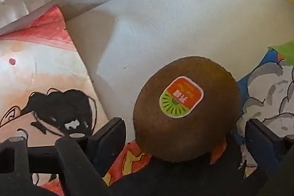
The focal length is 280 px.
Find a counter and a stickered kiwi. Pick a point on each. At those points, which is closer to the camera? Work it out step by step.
Counter: pixel (181, 27), depth ≈ 23.1 cm
Stickered kiwi: pixel (184, 108), depth ≈ 13.3 cm
Depths: 13.3 < 23.1
Answer: stickered kiwi
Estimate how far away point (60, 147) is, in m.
0.084
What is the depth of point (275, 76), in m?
0.179
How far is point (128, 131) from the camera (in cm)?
17.7
